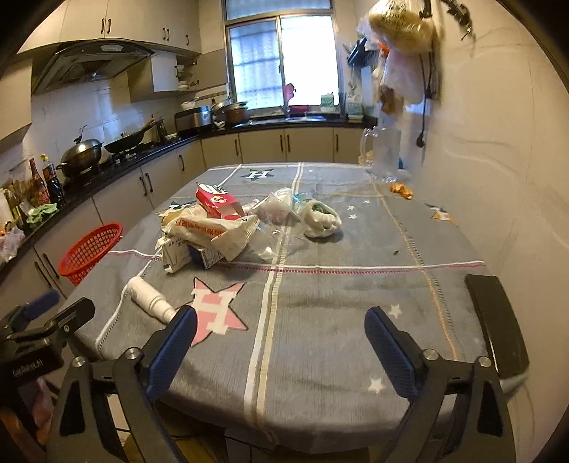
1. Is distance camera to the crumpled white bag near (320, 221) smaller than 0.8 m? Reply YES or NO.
YES
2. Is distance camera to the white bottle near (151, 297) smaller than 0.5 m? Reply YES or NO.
YES
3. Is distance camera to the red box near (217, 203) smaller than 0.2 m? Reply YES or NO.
NO
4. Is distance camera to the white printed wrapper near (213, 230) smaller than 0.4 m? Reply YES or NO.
YES
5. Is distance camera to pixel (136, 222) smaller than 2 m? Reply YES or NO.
YES
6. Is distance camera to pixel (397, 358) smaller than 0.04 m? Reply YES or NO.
NO
